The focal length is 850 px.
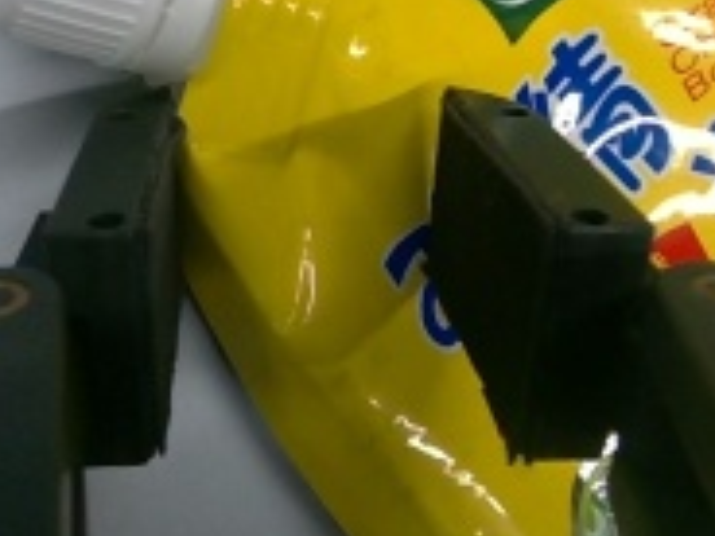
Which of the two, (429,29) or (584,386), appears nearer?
(584,386)

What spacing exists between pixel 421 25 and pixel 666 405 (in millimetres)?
57

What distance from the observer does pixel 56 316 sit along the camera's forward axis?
0.064 meters

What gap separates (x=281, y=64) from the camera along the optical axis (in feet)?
0.310

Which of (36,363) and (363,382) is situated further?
(363,382)

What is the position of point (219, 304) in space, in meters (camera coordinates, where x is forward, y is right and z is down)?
(0.099, -0.016, 0.004)

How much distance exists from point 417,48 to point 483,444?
49mm

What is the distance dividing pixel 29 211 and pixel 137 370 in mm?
34

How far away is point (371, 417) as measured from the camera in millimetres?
101

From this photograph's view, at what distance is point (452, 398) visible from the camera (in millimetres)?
105

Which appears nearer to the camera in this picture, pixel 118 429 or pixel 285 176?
pixel 118 429

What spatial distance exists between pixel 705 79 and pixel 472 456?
59 millimetres

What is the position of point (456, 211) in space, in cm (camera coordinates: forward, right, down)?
(8.9, 1.0, -0.6)

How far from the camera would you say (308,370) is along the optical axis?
0.098m

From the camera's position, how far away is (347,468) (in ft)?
0.335

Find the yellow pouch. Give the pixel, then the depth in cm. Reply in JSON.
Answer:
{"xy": [681, 110], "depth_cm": 11.7}

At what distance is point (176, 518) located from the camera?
0.102m

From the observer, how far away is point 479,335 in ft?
0.282
